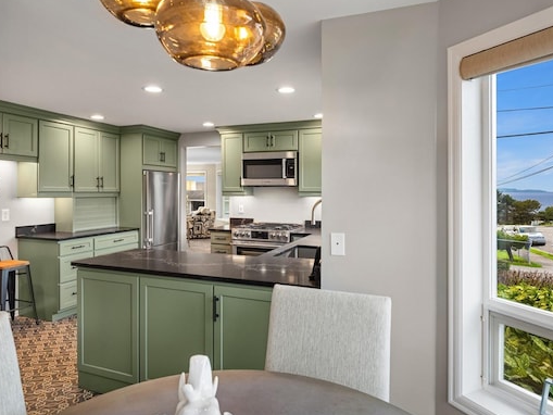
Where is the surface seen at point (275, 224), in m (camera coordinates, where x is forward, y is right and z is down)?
(5.52, -0.02, 0.24)

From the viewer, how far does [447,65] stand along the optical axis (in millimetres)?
1919

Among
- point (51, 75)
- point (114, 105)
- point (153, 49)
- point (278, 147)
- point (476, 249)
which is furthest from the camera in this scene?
point (278, 147)

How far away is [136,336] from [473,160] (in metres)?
2.21

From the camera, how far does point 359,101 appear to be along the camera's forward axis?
6.82 ft

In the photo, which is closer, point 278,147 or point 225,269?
point 225,269

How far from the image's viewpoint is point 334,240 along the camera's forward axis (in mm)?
2116

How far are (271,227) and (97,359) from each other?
3011 millimetres

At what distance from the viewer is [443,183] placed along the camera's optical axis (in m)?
1.92

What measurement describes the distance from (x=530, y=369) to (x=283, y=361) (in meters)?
1.10

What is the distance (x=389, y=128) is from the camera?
2.02 metres

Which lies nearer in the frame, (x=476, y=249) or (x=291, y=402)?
(x=291, y=402)

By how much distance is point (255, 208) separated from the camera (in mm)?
5697

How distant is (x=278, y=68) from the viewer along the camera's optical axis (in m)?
2.88

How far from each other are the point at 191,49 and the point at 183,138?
506 cm

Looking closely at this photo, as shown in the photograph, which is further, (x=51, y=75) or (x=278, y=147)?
(x=278, y=147)

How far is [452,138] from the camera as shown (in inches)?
73.8

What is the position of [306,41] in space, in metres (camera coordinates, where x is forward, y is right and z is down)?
(2.40, 0.18, -1.00)

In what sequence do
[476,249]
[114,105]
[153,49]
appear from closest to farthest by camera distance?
1. [476,249]
2. [153,49]
3. [114,105]

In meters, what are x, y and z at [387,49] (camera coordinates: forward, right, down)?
(2.04, 0.56, -0.81)

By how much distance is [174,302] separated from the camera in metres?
2.40

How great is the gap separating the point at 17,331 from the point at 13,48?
2841 millimetres

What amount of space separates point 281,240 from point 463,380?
3.22m
